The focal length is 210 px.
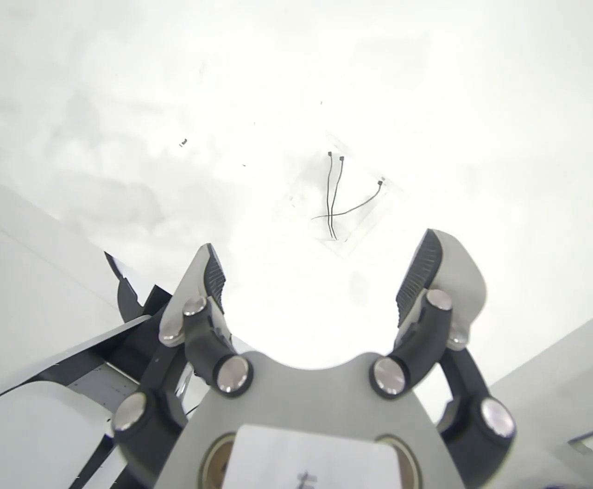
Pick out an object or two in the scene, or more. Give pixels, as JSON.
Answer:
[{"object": "small clear tray", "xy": [370, 217]}]

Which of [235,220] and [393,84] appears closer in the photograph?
[393,84]

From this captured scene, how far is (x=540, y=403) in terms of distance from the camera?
3.506 ft

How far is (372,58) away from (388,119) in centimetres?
5.8

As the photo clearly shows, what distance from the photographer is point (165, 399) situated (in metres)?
0.066

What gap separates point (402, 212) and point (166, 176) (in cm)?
29.7

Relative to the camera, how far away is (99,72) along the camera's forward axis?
0.779 ft

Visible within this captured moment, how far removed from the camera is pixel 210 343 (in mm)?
69

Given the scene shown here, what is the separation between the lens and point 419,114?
0.210 m

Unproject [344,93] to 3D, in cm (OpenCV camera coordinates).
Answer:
(3.2, -14.0, 21.3)

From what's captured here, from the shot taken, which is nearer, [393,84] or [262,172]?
[393,84]

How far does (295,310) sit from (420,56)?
1.067 feet

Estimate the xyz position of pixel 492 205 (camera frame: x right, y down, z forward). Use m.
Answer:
(0.195, -0.025, 0.226)

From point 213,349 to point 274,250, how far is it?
209mm

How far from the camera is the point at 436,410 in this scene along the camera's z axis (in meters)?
0.313

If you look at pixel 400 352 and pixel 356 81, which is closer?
pixel 400 352

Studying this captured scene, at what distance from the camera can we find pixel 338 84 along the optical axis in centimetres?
21.1

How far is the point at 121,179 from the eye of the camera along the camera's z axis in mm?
273
